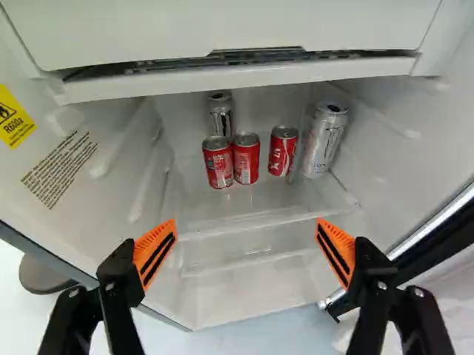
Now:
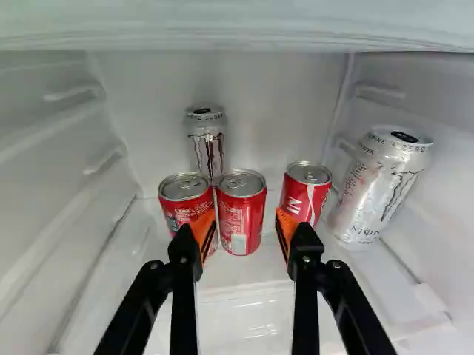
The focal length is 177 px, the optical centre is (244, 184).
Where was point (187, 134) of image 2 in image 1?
[209, 112]
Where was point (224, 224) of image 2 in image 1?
[237, 164]
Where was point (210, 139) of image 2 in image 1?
[224, 114]
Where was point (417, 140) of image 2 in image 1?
[339, 109]
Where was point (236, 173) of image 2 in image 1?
[242, 134]
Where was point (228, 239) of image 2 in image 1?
[239, 174]
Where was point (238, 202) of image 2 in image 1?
[245, 149]
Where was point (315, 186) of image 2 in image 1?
[287, 139]
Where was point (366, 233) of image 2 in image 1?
[318, 166]
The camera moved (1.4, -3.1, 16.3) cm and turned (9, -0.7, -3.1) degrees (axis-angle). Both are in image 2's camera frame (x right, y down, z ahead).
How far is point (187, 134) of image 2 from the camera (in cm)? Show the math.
Same point in image 1: (209, 112)
Lens distortion: small
Without the rotation = (209, 112) rotated by (-9, 0.7, 3.1) degrees = (216, 141)
Parallax in x = 216 - 187 = 29 px
Pixels from centre = 216 - 244 = -28 px
Depth = (focal length × move right - pixels from centre × move ahead) / parallax = (177 × 1.4 - (-28) × 16.3) / 29 = (247.8 - (-456.4)) / 29 = 704.2 / 29 = 24.3 cm
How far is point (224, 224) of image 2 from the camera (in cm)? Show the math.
Same point in image 1: (237, 164)
Lens distortion: small
Without the rotation = (237, 164) rotated by (-9, 0.7, 3.1) degrees = (240, 192)
Parallax in y = 192 - 224 = -32 px
Pixels from centre = 192 - 184 = 8 px
Depth = (focal length × move down - pixels from centre × move ahead) / parallax = (177 × (-3.1) - 8 × 16.3) / (-32) = (-548.7 - 130.4) / (-32) = -679.1 / (-32) = 21.2 cm
